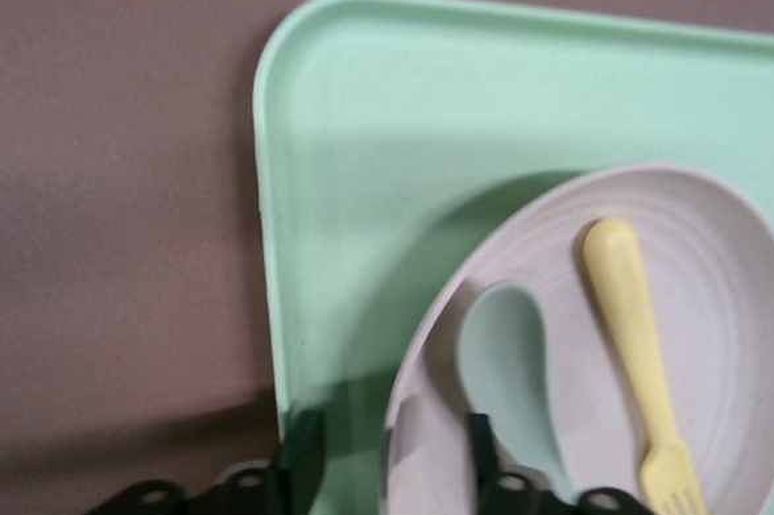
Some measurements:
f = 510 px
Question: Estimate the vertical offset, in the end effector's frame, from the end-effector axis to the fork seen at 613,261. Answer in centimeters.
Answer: The TCP, moving up or down in the end effector's frame to center on the fork seen at 613,261, needs to go 6.2 cm up.

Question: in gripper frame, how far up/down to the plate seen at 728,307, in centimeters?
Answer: Move 3.8 cm up.

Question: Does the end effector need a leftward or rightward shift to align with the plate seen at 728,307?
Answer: Should be right.

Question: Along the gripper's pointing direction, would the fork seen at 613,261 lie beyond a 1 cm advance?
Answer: yes

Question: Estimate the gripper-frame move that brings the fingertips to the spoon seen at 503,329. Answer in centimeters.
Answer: Move 3.6 cm to the right, 4.0 cm up and 1.1 cm forward.

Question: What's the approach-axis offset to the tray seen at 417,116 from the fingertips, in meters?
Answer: 0.009 m forward.

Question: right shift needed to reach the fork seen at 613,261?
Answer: yes

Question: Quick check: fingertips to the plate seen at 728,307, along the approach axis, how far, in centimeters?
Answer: 6.5 cm.

